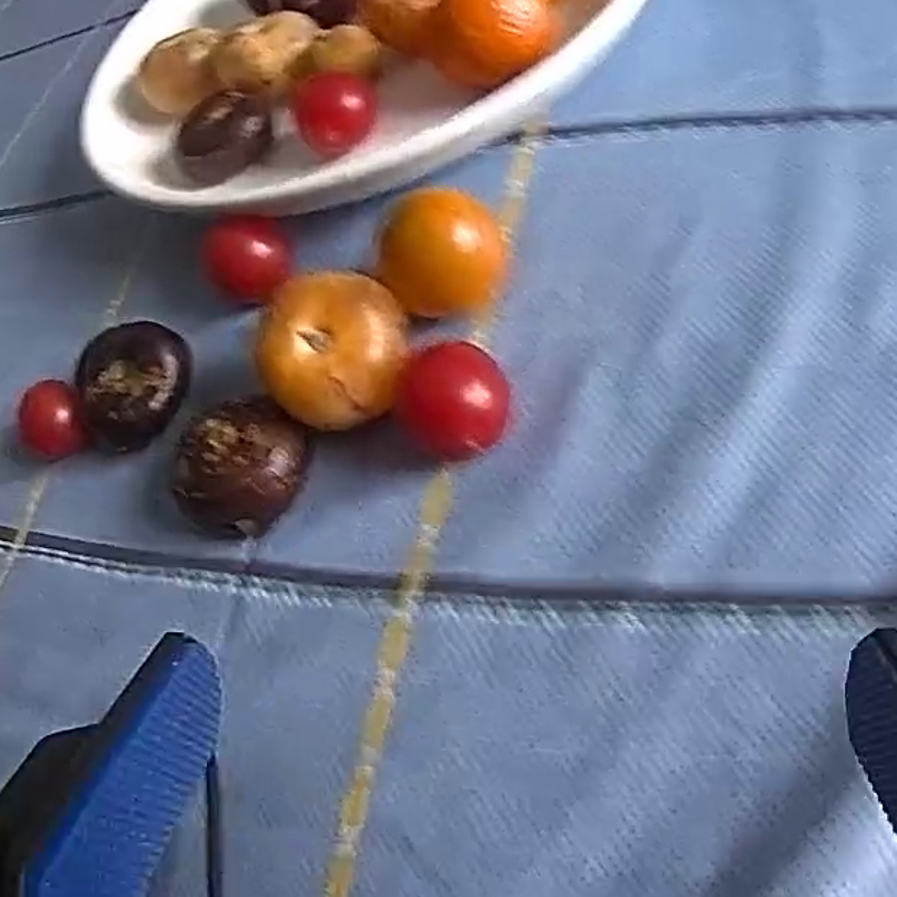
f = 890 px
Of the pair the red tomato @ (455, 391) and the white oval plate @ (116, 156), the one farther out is the white oval plate.
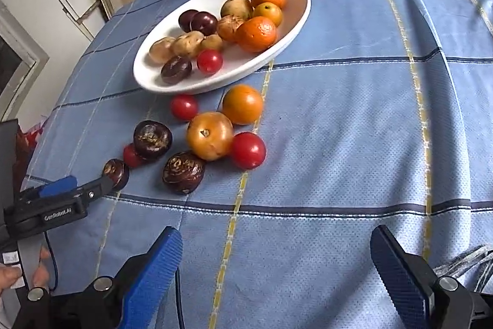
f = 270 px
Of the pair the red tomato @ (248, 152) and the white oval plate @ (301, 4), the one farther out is the white oval plate.
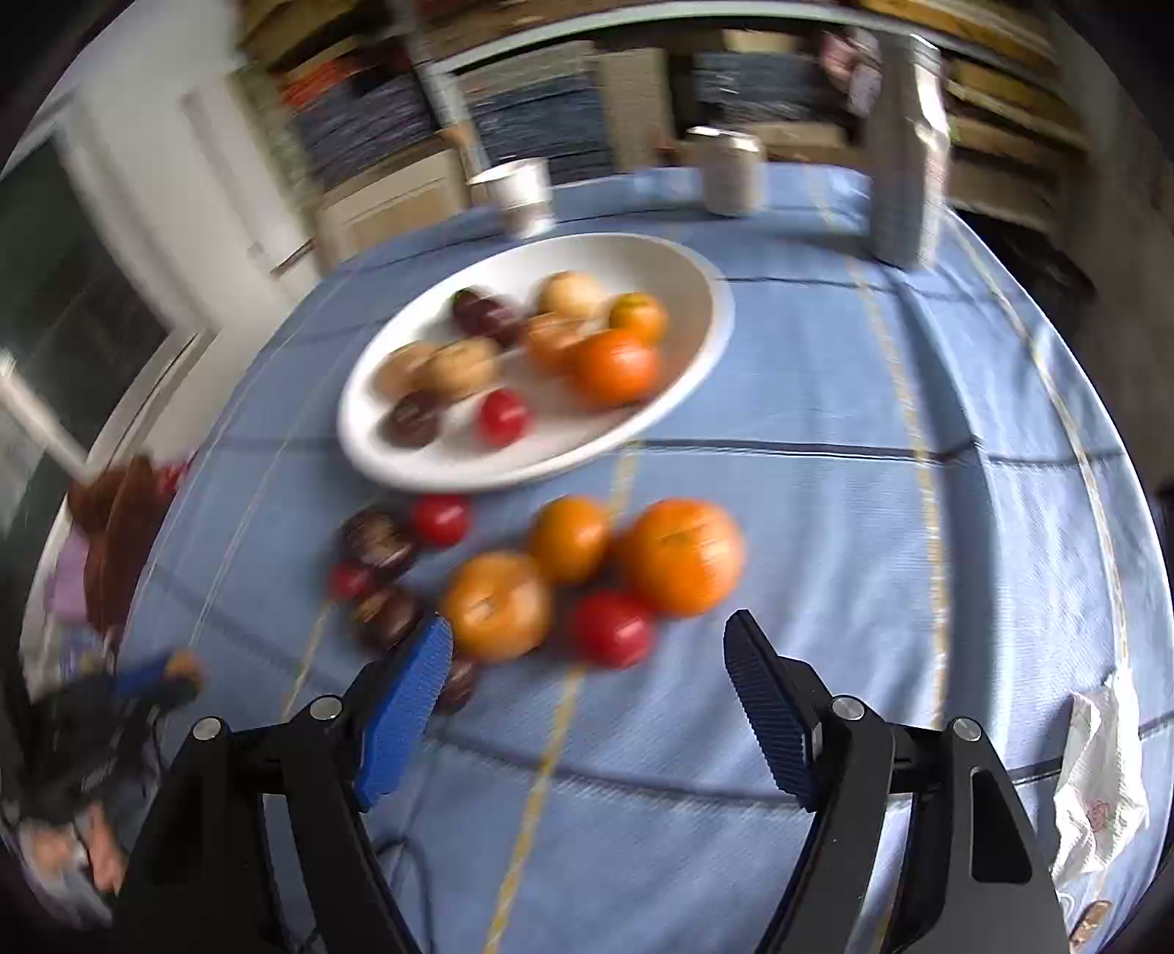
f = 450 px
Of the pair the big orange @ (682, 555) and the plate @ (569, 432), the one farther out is the plate.
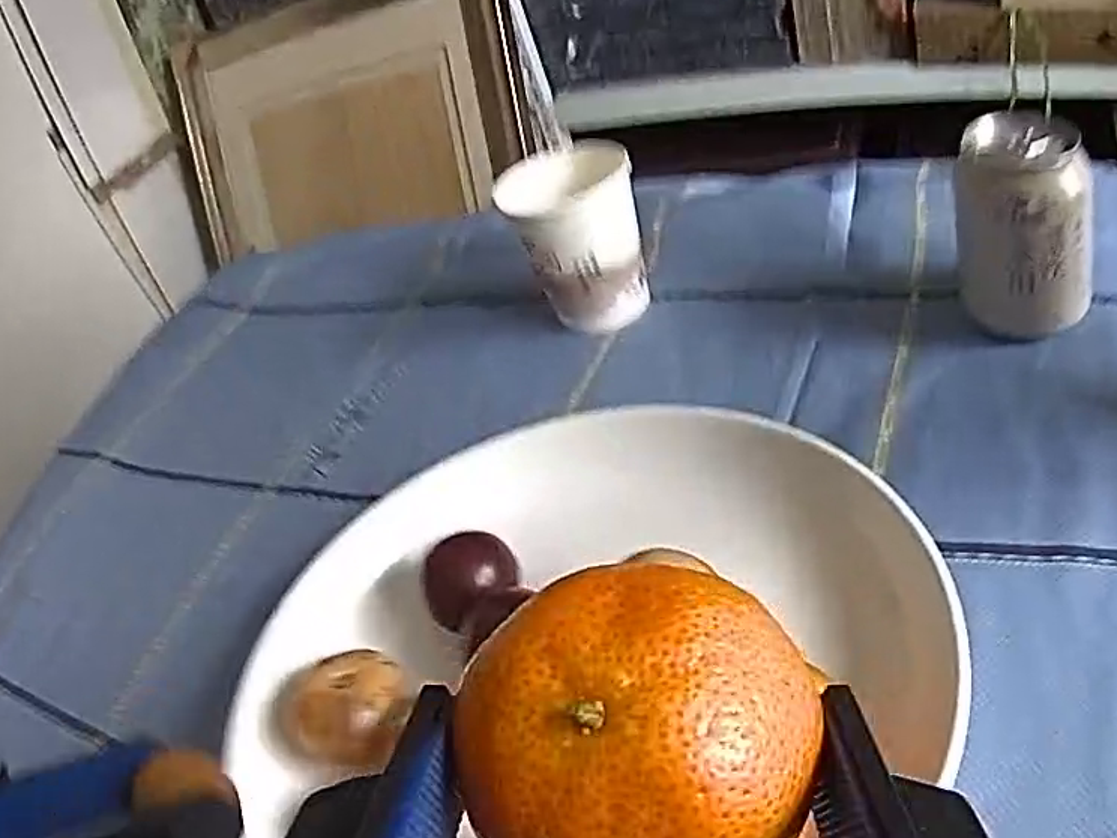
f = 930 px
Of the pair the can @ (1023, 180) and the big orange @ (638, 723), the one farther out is the can.
